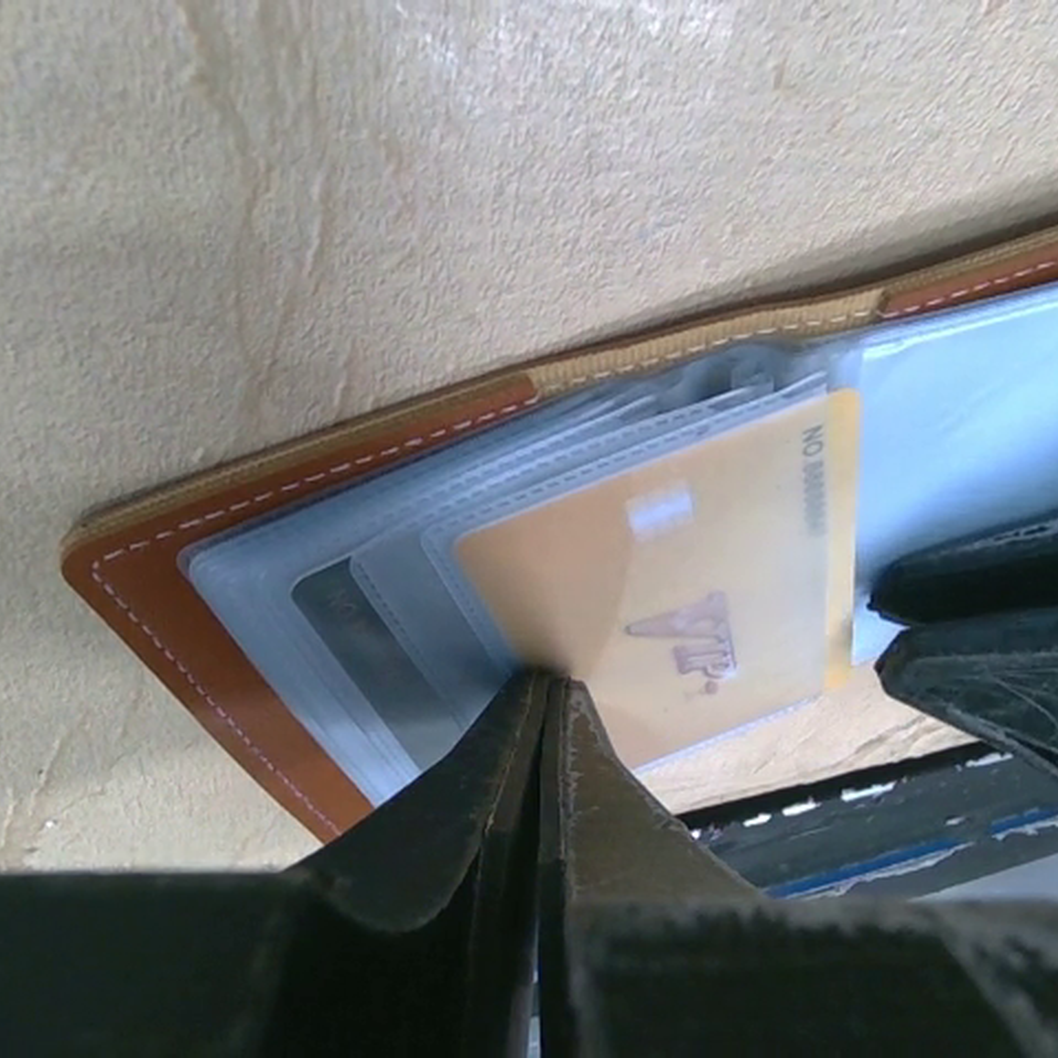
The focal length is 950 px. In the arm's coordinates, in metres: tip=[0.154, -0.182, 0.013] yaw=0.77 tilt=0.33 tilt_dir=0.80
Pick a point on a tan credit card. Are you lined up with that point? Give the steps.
Tan credit card: pixel (662, 585)
Spot straight below the gripper: (525, 636)
Error right in the image ≈ 0.017 m
Error up in the image ≈ 0.019 m
Image right, in the arm's axes = (cos(yaw), sin(yaw)) = (cos(0.77), sin(0.77)) = (0.718, 0.696)
Image up, in the arm's axes = (-sin(yaw), cos(yaw)) = (-0.696, 0.718)
Move = error right × image right + error up × image up = 0.017 × (0.718, 0.696) + 0.019 × (-0.696, 0.718) = (-0.001, 0.025) m
New position = tip + move = (0.154, -0.182) + (-0.001, 0.025) = (0.153, -0.157) m
Length of the move = √((-0.001)² + 0.025²) = 0.025 m
Lined up (within 0.02 m)? 0.025 ≥ 0.02, so no
